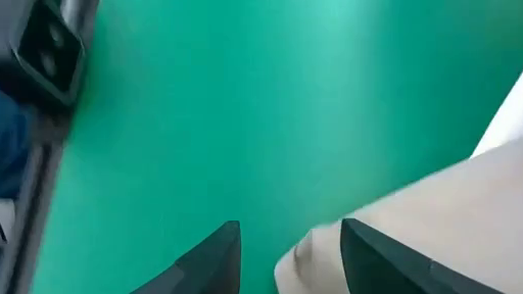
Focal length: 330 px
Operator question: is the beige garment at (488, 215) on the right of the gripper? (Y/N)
Y

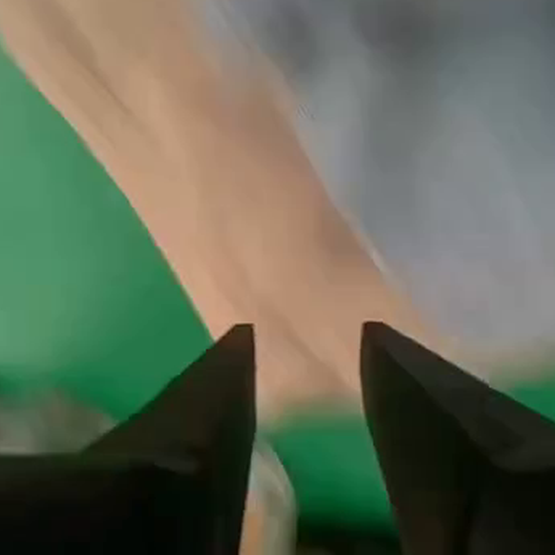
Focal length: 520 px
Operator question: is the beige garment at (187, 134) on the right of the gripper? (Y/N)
N

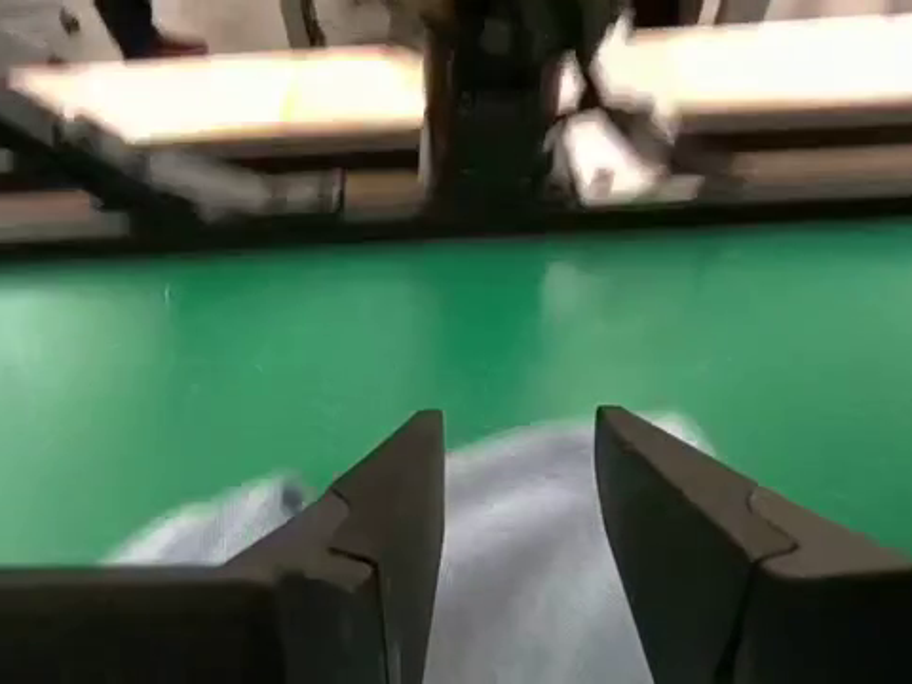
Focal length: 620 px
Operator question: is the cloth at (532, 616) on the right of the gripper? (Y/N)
Y

